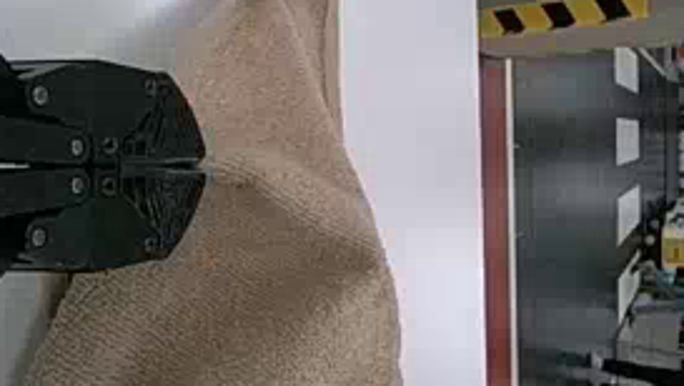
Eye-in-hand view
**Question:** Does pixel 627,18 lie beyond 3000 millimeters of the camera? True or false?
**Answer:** False

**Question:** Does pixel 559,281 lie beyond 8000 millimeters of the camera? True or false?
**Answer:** False

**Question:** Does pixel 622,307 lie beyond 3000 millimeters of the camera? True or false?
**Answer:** True

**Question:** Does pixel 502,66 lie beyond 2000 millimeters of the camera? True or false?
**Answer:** True

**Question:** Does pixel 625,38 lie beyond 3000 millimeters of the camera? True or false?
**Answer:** False

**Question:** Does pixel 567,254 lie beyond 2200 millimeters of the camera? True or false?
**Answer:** True

